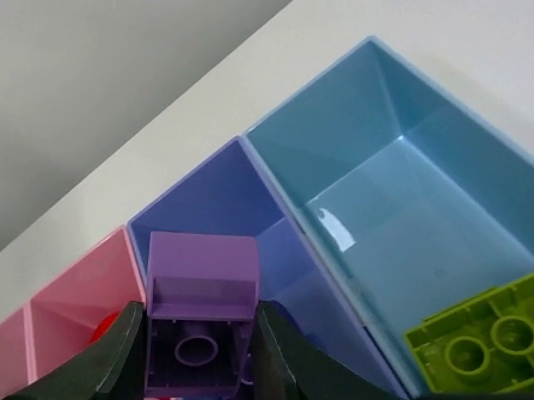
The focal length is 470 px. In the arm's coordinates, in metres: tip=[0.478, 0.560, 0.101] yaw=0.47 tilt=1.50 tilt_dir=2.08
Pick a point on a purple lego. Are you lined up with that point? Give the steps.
Purple lego: pixel (200, 318)
Where the gripper would land, going straight down: (200, 314)
Offset right in the picture ≈ 0.008 m
Offset up in the picture ≈ -0.009 m
Picture right, in the arm's axes = (cos(yaw), sin(yaw)) = (cos(0.47), sin(0.47)) = (0.892, 0.453)
Picture up, in the arm's axes = (-sin(yaw), cos(yaw)) = (-0.453, 0.892)
Move = offset right × picture right + offset up × picture up = 0.008 × (0.892, 0.453) + (-0.009) × (-0.453, 0.892) = (0.011, -0.004) m
Target = tip + move = (0.478, 0.560) + (0.011, -0.004) = (0.489, 0.556) m
Length of the move = √(0.011² + (-0.004)²) = 0.012 m
Lined up (within 0.02 m)? 0.012 < 0.02, so yes
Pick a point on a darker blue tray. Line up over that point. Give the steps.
Darker blue tray: pixel (219, 191)
Where the gripper would land, going straight down: (200, 314)
Offset right in the picture ≈ -0.017 m, ignoring height (the point only appears right of the landing spot because of the viewpoint)
Offset up in the picture ≈ 0.097 m
Picture right, in the arm's axes = (cos(yaw), sin(yaw)) = (cos(0.47), sin(0.47)) = (0.892, 0.453)
Picture up, in the arm's axes = (-sin(yaw), cos(yaw)) = (-0.453, 0.892)
Move = offset right × picture right + offset up × picture up = -0.017 × (0.892, 0.453) + 0.097 × (-0.453, 0.892) = (-0.059, 0.079) m
Target = tip + move = (0.478, 0.560) + (-0.059, 0.079) = (0.419, 0.639) m
Length of the move = √((-0.059)² + 0.079²) = 0.099 m
Lined up before the move (within 0.02 m)? 0.099 ≥ 0.02, so no
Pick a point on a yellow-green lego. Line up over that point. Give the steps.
Yellow-green lego: pixel (507, 331)
Where the gripper would land, going straight down: (200, 314)
Offset right in the picture ≈ 0.083 m
Offset up in the picture ≈ -0.003 m
Picture right, in the arm's axes = (cos(yaw), sin(yaw)) = (cos(0.47), sin(0.47)) = (0.892, 0.453)
Picture up, in the arm's axes = (-sin(yaw), cos(yaw)) = (-0.453, 0.892)
Move = offset right × picture right + offset up × picture up = 0.083 × (0.892, 0.453) + (-0.003) × (-0.453, 0.892) = (0.075, 0.035) m
Target = tip + move = (0.478, 0.560) + (0.075, 0.035) = (0.553, 0.595) m
Length of the move = √(0.075² + 0.035²) = 0.083 m
Lined up before the move (within 0.02 m)? 0.083 ≥ 0.02, so no
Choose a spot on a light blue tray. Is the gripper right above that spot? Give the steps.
Light blue tray: pixel (416, 167)
Where the gripper would land, going straight down: (200, 314)
Offset right in the picture ≈ 0.076 m
Offset up in the picture ≈ 0.105 m
Picture right, in the arm's axes = (cos(yaw), sin(yaw)) = (cos(0.47), sin(0.47)) = (0.892, 0.453)
Picture up, in the arm's axes = (-sin(yaw), cos(yaw)) = (-0.453, 0.892)
Move = offset right × picture right + offset up × picture up = 0.076 × (0.892, 0.453) + 0.105 × (-0.453, 0.892) = (0.020, 0.128) m
Target = tip + move = (0.478, 0.560) + (0.020, 0.128) = (0.498, 0.688) m
Length of the move = √(0.020² + 0.128²) = 0.130 m
Lined up (within 0.02 m)? 0.130 ≥ 0.02, so no
